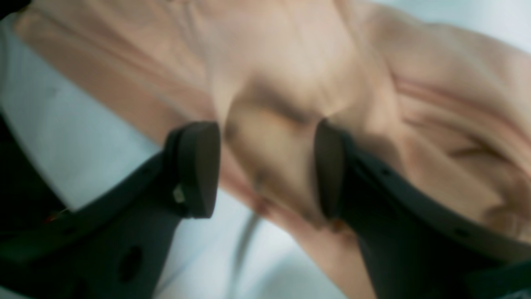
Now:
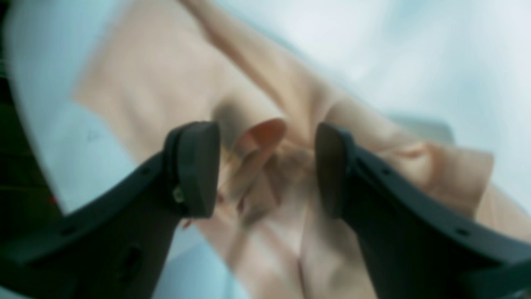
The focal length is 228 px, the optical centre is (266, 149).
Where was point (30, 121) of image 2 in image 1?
[5, 108]
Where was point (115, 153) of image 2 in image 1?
[75, 96]
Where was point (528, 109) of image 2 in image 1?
out of view
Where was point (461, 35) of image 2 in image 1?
out of view
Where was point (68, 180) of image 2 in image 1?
[42, 139]
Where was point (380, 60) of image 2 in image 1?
out of view
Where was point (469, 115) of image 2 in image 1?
out of view
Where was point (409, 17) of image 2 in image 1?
out of view
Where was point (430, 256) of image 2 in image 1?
on the gripper
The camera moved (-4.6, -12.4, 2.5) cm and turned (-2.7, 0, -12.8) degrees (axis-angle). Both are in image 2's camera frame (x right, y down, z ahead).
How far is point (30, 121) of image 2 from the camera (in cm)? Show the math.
Match in image 1: (5, 108)
Lens distortion: too large to triangulate
Depth by eye ≈ 30.3 cm
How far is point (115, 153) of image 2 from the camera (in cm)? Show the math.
Match in image 1: (75, 96)
Lens distortion: small
Without the rotation = (75, 96) rotated by (2.7, 0, 12.8) degrees = (90, 43)
Disparity in y = 43 - 153 = -110 px
Pixels from centre = 43 - 149 = -106 px
Depth = (focal length * move down - pixels from centre * move ahead) / disparity = (228 * (-12.4) - (-106) * 2.5) / (-110) = (-2827.2 - (-265)) / (-110) = -2562.2 / (-110) = 23.3 cm
